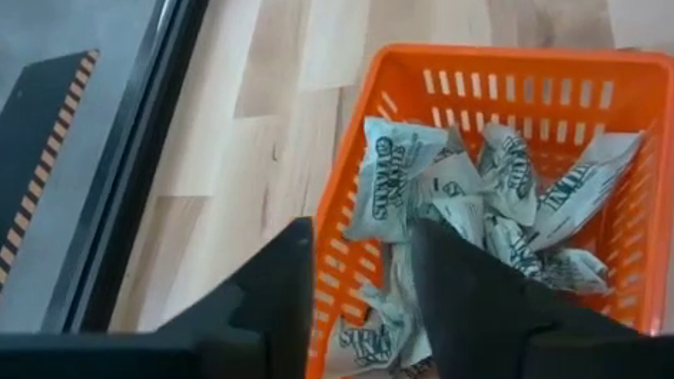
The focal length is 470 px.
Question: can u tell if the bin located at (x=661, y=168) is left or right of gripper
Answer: right

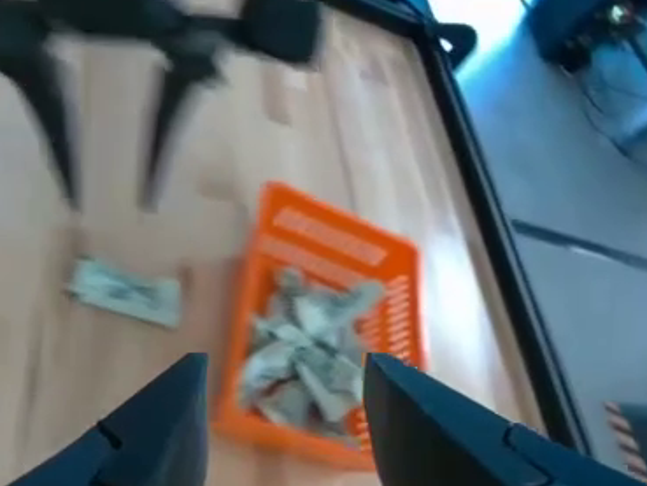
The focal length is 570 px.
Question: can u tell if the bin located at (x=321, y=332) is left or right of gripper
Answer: right

